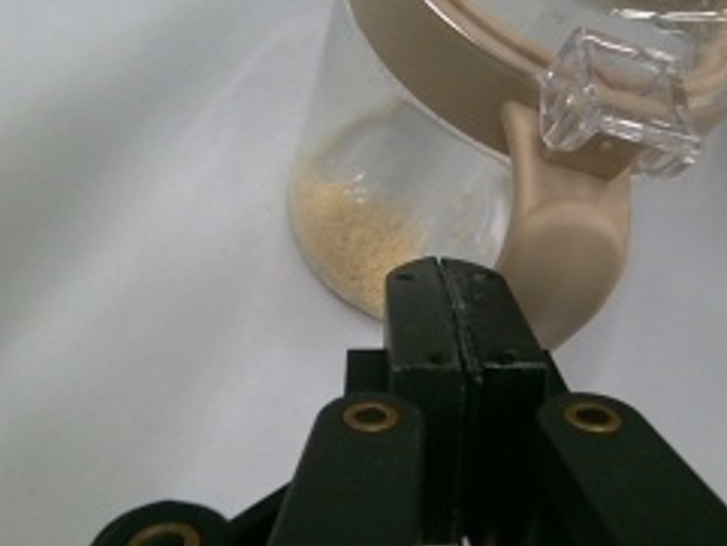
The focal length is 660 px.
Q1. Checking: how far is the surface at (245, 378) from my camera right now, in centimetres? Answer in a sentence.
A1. The surface at (245, 378) sits about 16.3 centimetres away.

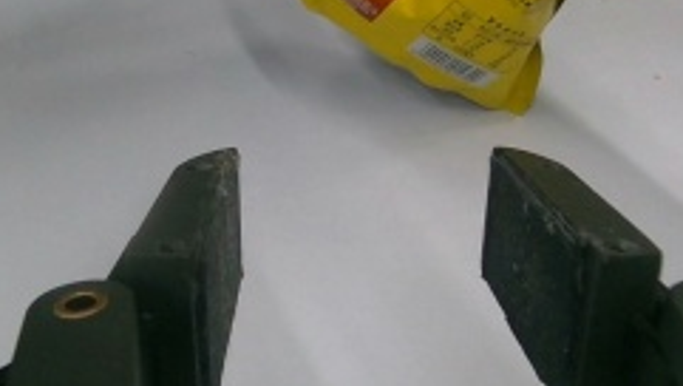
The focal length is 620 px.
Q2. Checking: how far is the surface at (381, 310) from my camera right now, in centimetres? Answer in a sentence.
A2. The surface at (381, 310) sits about 20.2 centimetres away.

